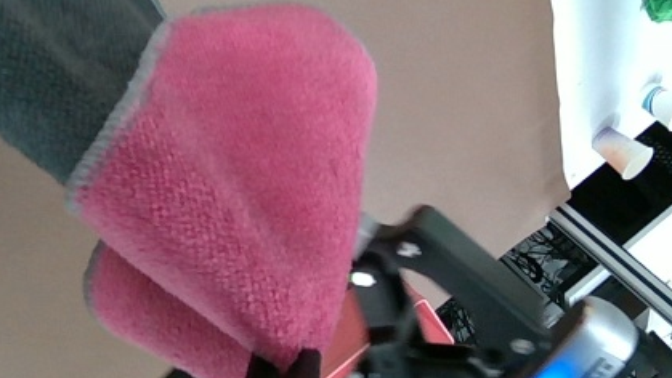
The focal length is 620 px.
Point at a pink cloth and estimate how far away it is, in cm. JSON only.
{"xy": [217, 186], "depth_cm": 14.8}
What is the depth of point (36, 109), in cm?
13.9
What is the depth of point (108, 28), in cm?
15.5
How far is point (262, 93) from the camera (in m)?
0.16
